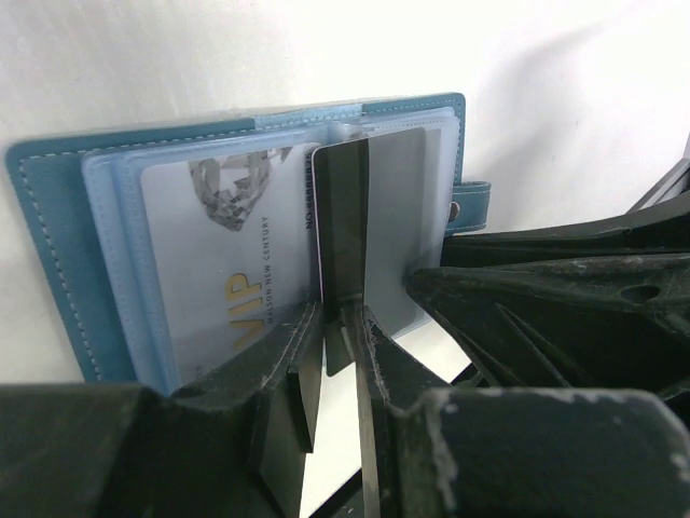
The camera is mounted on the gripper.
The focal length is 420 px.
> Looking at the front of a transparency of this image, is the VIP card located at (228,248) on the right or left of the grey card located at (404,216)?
left
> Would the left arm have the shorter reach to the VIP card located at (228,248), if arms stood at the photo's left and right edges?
yes
